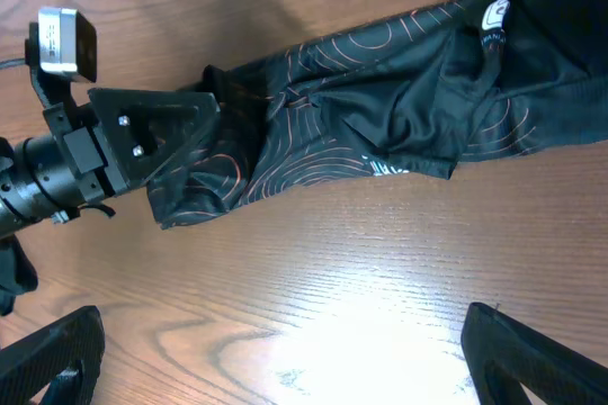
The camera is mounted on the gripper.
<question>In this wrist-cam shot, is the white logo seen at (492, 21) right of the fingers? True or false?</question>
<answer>true</answer>
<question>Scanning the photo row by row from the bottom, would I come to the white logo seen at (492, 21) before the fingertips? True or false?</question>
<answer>false</answer>
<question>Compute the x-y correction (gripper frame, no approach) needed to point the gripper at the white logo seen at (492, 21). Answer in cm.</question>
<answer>14.5 cm right, then 8.0 cm up</answer>
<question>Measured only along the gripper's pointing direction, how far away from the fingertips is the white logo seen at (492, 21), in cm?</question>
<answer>20.8 cm</answer>
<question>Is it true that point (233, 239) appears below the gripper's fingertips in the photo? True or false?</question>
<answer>false</answer>
